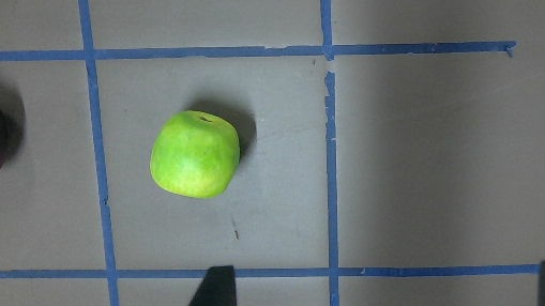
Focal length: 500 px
the green apple at (195,154) offset from gripper (L/R) - left by 14.7 cm
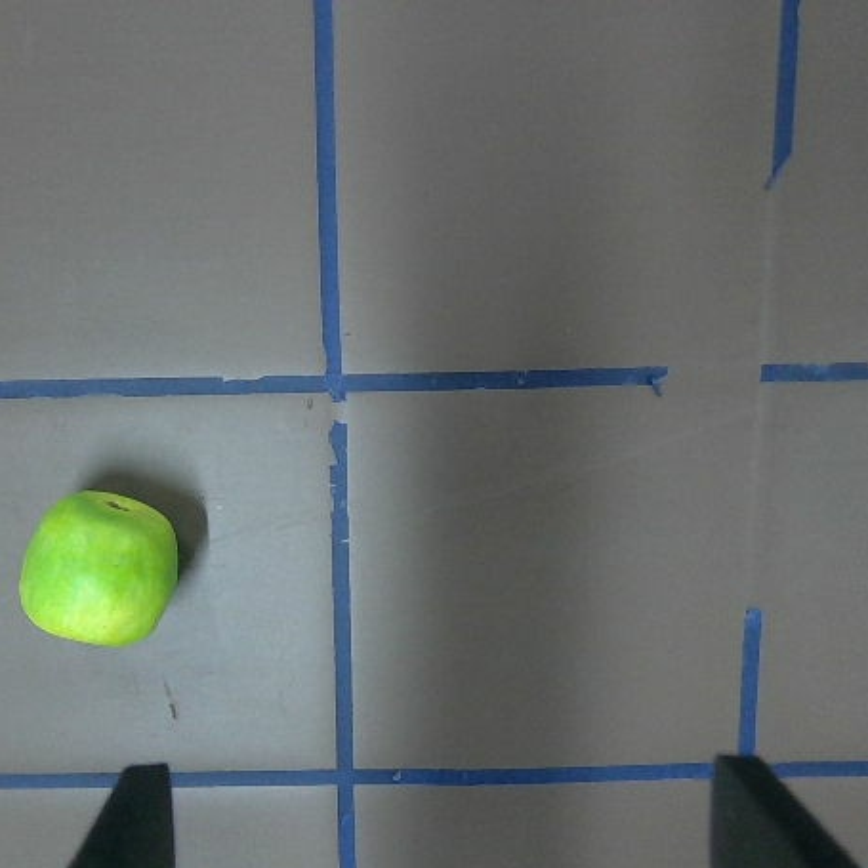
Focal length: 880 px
the green apple at (98,569) offset from gripper (L/R) - left by 14.9 cm
